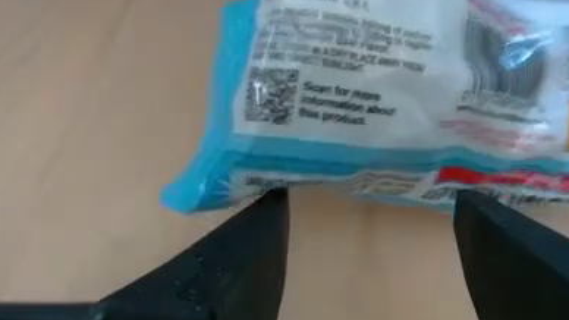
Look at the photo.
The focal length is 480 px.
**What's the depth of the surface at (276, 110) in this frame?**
10.1 centimetres

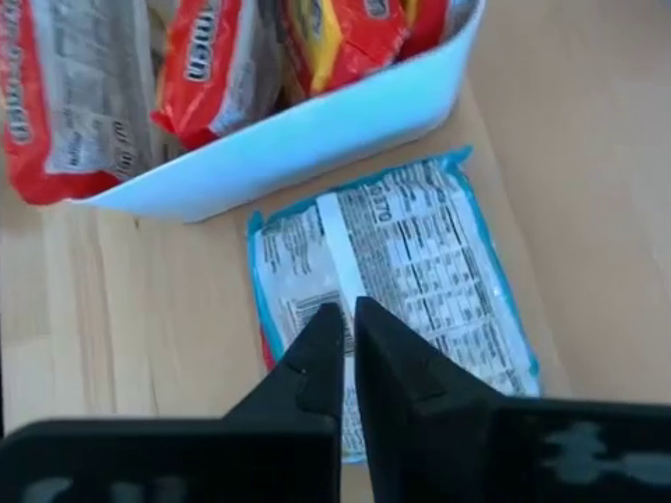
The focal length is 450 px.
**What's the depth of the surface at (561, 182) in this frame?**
21.1 centimetres

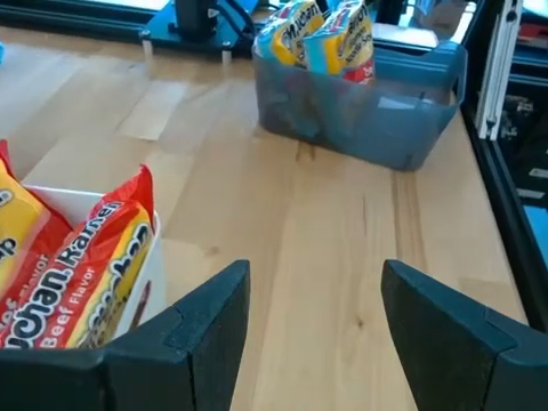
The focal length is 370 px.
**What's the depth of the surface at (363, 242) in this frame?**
30.6 centimetres

